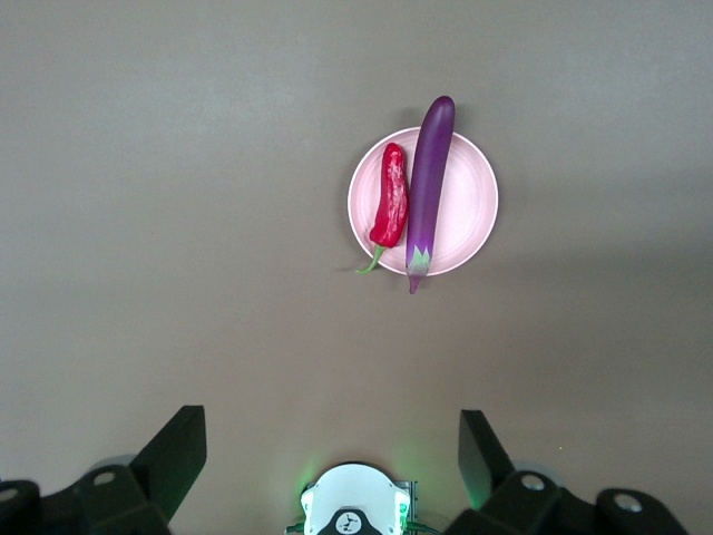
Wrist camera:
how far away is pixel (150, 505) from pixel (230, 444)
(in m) 0.710 metres
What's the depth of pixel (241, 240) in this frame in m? 0.626 metres
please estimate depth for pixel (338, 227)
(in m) 0.614 metres
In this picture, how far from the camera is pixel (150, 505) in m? 0.088 metres
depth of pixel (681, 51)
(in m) 0.528 metres
